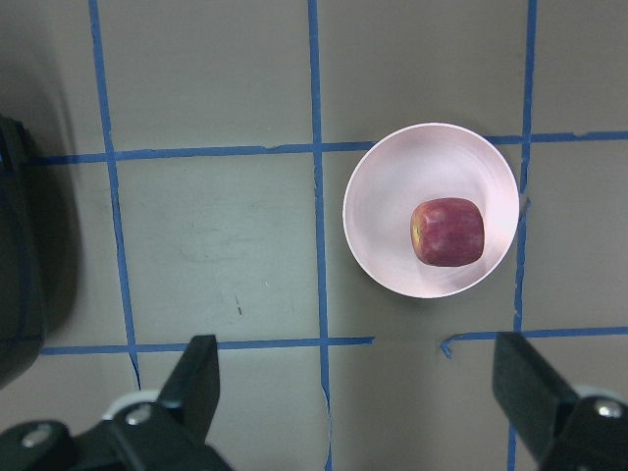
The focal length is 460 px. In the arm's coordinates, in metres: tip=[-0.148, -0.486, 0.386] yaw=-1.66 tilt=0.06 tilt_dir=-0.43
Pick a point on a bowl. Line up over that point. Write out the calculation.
Bowl: pixel (430, 161)
Where the gripper would land: (333, 216)
Error right in the picture ≈ 0.110 m
Error up in the picture ≈ 0.062 m
Picture right, in the arm's axes = (cos(yaw), sin(yaw)) = (cos(-1.66), sin(-1.66)) = (-0.089, -0.996)
Picture up, in the arm's axes = (-sin(yaw), cos(yaw)) = (0.996, -0.089)
Move = error right × picture right + error up × picture up = 0.110 × (-0.089, -0.996) + 0.062 × (0.996, -0.089) = (0.052, -0.115) m
New position = tip + move = (-0.148, -0.486) + (0.052, -0.115) = (-0.096, -0.601) m
Distance to move = √(0.052² + (-0.115)²) = 0.126 m
Lined up to begin with (within 0.02 m)? 0.126 ≥ 0.02, so no
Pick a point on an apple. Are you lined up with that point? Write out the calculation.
Apple: pixel (445, 225)
Where the gripper would land: (333, 216)
Error right in the picture ≈ 0.112 m
Error up in the picture ≈ -0.001 m
Picture right, in the arm's axes = (cos(yaw), sin(yaw)) = (cos(-1.66), sin(-1.66)) = (-0.089, -0.996)
Picture up, in the arm's axes = (-sin(yaw), cos(yaw)) = (0.996, -0.089)
Move = error right × picture right + error up × picture up = 0.112 × (-0.089, -0.996) + (-0.001) × (0.996, -0.089) = (-0.011, -0.111) m
New position = tip + move = (-0.148, -0.486) + (-0.011, -0.111) = (-0.159, -0.597) m
Distance to move = √((-0.011)² + (-0.111)²) = 0.112 m
Lined up (within 0.02 m)? 0.112 ≥ 0.02, so no
